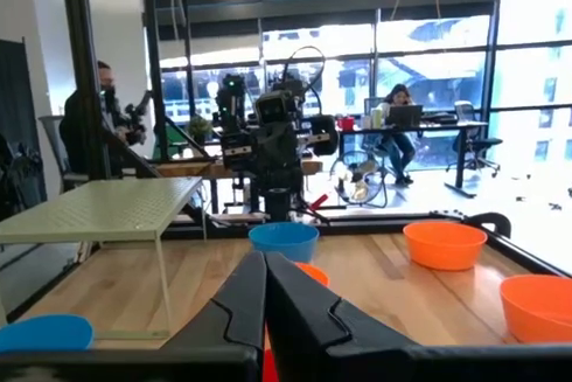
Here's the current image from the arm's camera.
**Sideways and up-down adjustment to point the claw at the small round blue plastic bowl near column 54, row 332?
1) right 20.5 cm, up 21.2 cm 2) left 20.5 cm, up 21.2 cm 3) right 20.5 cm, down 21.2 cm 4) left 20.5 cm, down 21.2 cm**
4) left 20.5 cm, down 21.2 cm

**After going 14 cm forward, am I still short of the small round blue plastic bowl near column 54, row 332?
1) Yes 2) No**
1) Yes

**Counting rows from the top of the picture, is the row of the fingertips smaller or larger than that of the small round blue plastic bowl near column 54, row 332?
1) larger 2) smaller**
2) smaller

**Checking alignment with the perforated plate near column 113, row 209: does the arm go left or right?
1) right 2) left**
2) left

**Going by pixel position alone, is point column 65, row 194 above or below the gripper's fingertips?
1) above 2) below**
1) above

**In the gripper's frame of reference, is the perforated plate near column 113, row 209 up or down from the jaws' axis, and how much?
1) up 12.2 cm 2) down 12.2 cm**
2) down 12.2 cm

